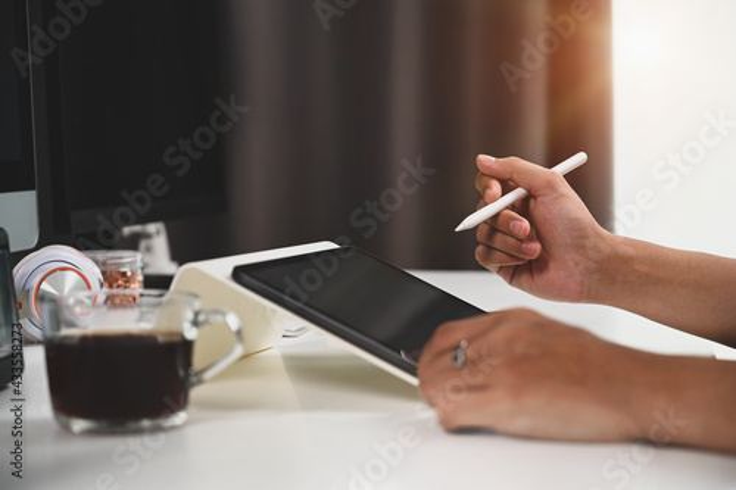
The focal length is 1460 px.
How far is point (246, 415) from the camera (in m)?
1.090
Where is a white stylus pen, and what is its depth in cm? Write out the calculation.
Location: (517, 194)
Endpoints: (455, 230), (586, 155)
Size in pixels = √((586 − 455)² + (230 − 155)²) = 151 px
True size ≈ 14.8 cm
Distance from the camera = focal length × true size / size in pixels = 1460 × 14.8 / 151 = 143.1 cm
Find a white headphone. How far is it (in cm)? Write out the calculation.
Location: (50, 281)
Endpoints: (18, 309), (84, 255)
Size in pixels = √((84 − 18)² + (309 − 255)²) = 85 px
True size ≈ 8.0 cm
Distance from the camera = focal length × true size / size in pixels = 1460 × 8.0 / 85 = 137.4 cm
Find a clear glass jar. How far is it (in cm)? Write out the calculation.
Location: (119, 268)
Endpoints: (84, 252), (142, 280)
Size in pixels = √((142 − 84)² + (280 − 252)²) = 64 px
True size ≈ 6.3 cm
Distance from the camera = focal length × true size / size in pixels = 1460 × 6.3 / 64 = 143.7 cm
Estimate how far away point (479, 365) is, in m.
1.035
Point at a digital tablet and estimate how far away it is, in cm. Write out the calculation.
Location: (359, 303)
Endpoints: (236, 268), (483, 312)
Size in pixels = √((483 − 236)² + (312 − 268)²) = 251 px
True size ≈ 19.6 cm
Distance from the camera = focal length × true size / size in pixels = 1460 × 19.6 / 251 = 114.0 cm
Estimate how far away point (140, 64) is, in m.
1.726
